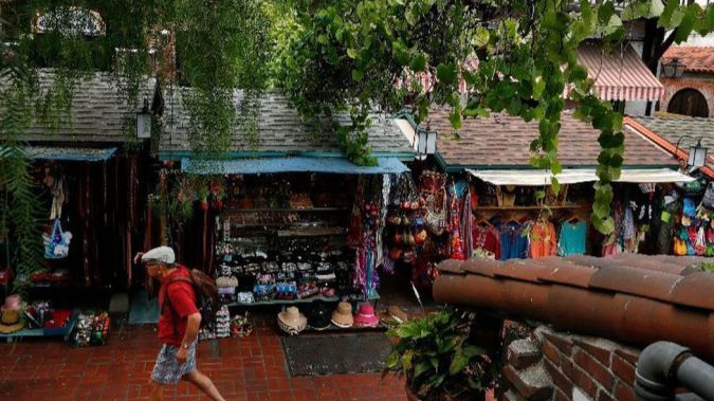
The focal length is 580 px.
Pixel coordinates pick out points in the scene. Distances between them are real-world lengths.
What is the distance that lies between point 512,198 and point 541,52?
6.33 meters

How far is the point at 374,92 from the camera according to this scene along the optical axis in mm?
6048

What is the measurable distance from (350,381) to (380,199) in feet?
7.75

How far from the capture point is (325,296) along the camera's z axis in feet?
25.8

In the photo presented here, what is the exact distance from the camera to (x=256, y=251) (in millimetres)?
7943

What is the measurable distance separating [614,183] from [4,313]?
8406 mm

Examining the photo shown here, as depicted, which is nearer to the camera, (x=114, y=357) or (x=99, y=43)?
(x=99, y=43)

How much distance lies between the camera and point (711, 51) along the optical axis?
58.4ft

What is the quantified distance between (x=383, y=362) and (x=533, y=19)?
5250mm

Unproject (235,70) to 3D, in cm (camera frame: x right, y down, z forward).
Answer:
(-48, -51, 223)

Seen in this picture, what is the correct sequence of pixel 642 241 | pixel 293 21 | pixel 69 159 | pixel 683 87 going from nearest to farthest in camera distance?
1. pixel 69 159
2. pixel 293 21
3. pixel 642 241
4. pixel 683 87

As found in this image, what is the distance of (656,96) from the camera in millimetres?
11298

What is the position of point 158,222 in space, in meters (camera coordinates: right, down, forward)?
(-2.54, 0.28, 7.34)

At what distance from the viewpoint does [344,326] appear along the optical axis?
7.73 meters

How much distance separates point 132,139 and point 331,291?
548 cm

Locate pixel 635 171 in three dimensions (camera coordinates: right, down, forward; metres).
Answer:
(4.06, -0.42, 8.45)

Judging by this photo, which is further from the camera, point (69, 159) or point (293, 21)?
point (293, 21)

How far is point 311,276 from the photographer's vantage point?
26.2 feet

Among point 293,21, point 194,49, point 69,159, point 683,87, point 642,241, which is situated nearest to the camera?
point 194,49

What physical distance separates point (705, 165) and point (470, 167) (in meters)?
3.86

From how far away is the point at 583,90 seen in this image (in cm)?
234

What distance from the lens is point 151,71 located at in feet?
7.35

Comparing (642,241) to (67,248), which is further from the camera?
(642,241)
